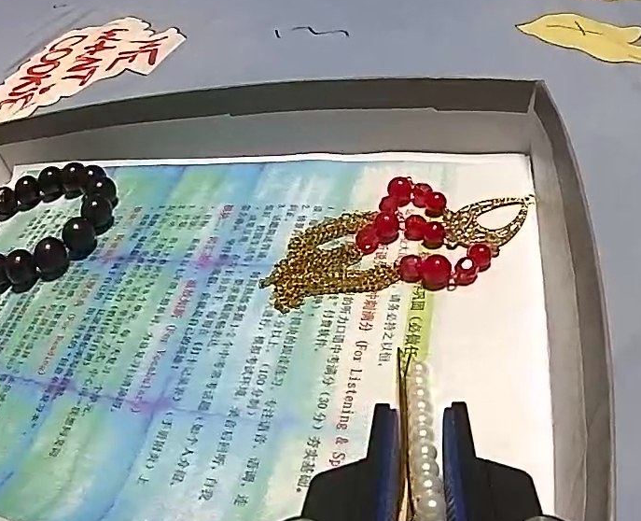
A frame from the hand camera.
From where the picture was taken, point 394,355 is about 17 cm away.
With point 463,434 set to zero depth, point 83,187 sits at 15 cm.
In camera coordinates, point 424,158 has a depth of 23 cm.
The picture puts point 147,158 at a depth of 27 cm.
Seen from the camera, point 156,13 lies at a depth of 45 cm.
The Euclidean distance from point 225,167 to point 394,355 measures 13 cm.
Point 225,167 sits 26 cm from the camera.
